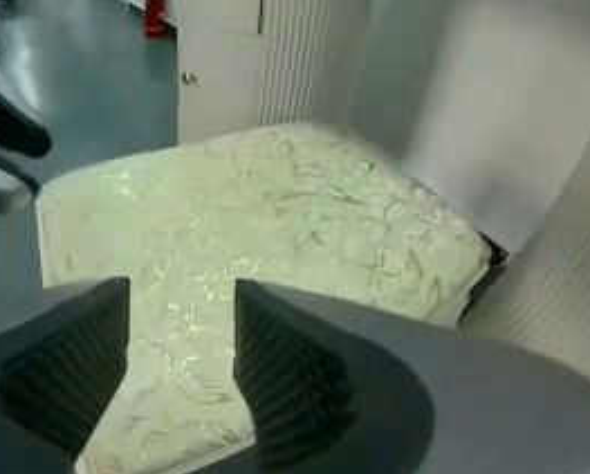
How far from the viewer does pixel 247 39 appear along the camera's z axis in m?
0.476

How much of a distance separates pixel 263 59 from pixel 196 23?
0.455 feet

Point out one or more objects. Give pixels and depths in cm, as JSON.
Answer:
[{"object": "stool", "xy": [254, 212], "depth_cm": 27.5}]

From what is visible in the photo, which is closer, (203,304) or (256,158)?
(203,304)

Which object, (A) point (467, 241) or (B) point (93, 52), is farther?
(B) point (93, 52)

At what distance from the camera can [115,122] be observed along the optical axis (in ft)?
3.922

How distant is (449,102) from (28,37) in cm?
267.2

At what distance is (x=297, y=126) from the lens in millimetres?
378

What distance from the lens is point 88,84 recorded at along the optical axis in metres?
1.350

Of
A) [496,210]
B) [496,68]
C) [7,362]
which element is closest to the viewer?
[7,362]

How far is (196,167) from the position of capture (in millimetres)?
297

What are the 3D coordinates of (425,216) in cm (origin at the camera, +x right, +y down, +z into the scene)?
(11.4, -1.4, 31.0)

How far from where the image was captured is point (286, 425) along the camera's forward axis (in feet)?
0.346

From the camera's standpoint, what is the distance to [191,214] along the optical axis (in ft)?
0.854

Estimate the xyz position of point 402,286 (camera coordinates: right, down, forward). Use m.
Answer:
(0.077, 0.036, 0.261)

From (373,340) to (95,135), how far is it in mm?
1344

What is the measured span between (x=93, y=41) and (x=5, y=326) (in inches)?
96.85

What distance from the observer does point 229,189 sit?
287 millimetres
